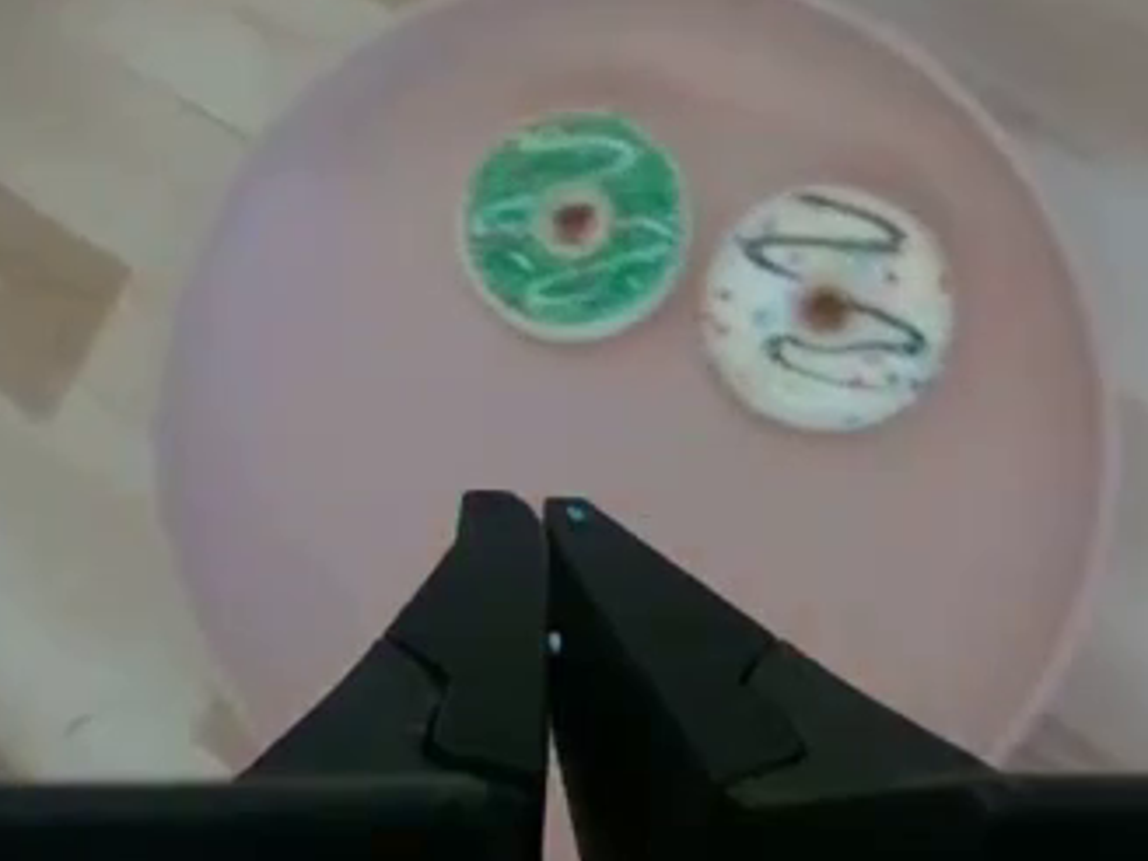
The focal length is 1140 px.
The white donut at (x=827, y=313) is approximately 47 millimeters in width.
A grasp on the green donut at (x=579, y=218) requires a jaw opening of about 47 millimeters.
In the real scene, the green donut at (x=579, y=218) and the white donut at (x=827, y=313) are separated by 54 millimeters, point to point.
